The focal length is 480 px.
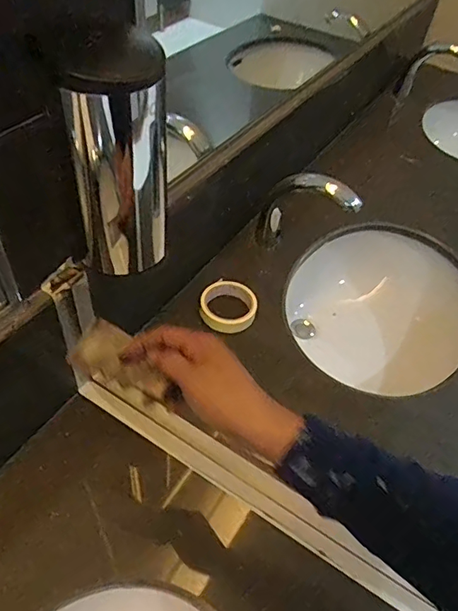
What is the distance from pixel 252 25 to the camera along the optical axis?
1726 mm

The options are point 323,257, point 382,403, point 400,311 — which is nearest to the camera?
point 382,403

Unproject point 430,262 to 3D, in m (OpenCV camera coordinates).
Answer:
(0.438, -0.094, 1.051)

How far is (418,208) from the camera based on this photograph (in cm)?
157.1

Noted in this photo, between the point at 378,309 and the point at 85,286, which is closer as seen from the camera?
the point at 85,286

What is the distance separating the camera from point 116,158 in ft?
1.407

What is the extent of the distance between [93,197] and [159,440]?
349 mm

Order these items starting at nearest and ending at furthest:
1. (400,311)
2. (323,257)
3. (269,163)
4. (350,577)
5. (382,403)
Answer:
(350,577)
(382,403)
(269,163)
(400,311)
(323,257)

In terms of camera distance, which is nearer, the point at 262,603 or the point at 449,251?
the point at 262,603

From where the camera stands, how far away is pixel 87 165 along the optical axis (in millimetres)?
431

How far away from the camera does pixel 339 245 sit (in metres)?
1.150

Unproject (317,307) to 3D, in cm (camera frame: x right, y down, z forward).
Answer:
(19.8, 0.4, 108.4)

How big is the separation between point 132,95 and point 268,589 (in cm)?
57.5

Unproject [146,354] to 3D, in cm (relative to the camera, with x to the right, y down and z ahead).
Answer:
(-7.6, 4.5, 44.6)

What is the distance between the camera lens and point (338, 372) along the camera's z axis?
1027mm

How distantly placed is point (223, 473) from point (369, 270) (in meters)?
0.684

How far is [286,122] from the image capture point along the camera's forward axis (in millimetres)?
816

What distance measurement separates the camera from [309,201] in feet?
2.870

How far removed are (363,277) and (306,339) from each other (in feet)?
0.749

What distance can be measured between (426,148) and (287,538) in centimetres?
114.7

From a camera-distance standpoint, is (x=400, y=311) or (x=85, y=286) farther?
(x=400, y=311)

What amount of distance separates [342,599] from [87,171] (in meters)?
0.548

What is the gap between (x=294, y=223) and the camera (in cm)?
91.1
